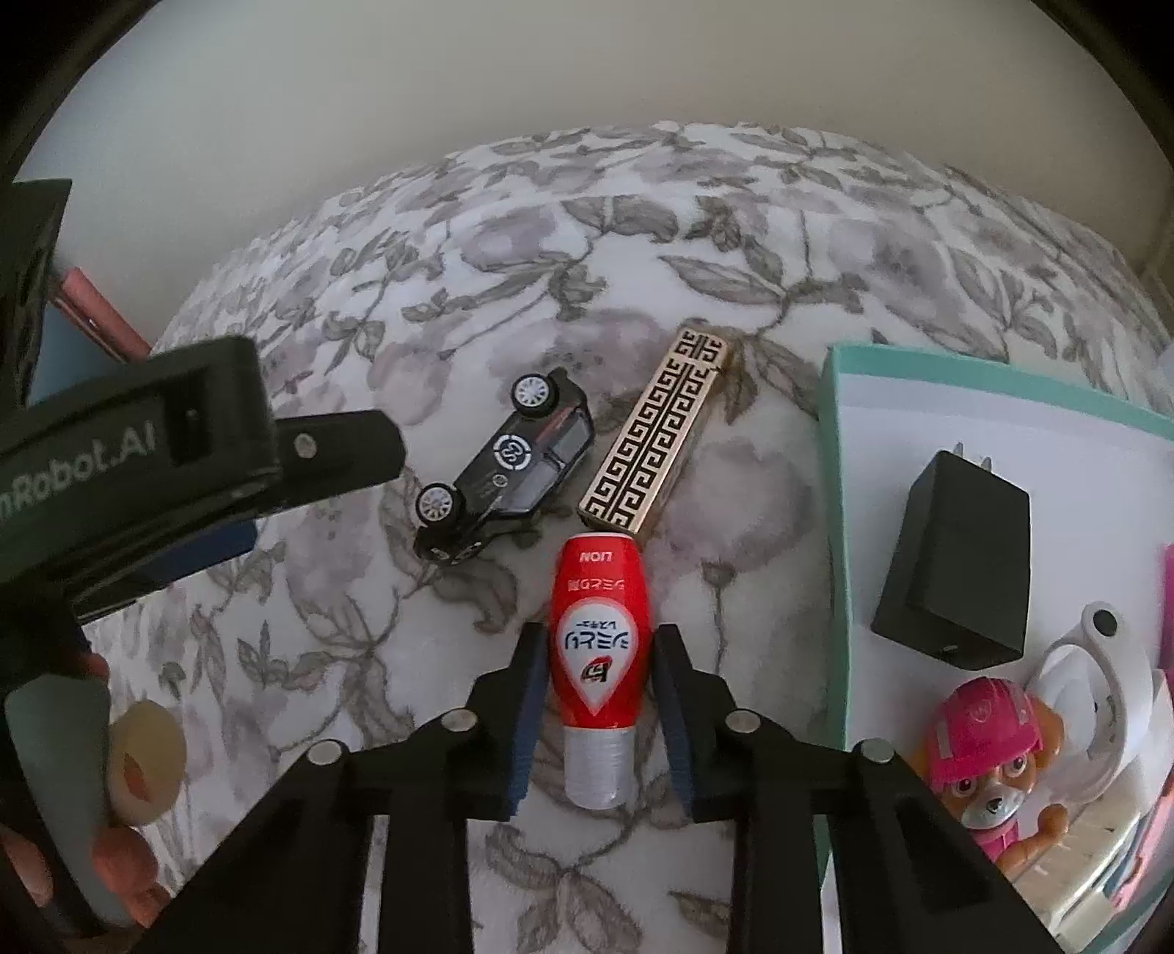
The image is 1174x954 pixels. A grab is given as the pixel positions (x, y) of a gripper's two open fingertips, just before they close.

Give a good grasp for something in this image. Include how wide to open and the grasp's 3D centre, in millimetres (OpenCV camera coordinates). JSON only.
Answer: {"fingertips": [[420, 569], [613, 407]], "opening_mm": 85, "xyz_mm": [-26, -10, 147]}

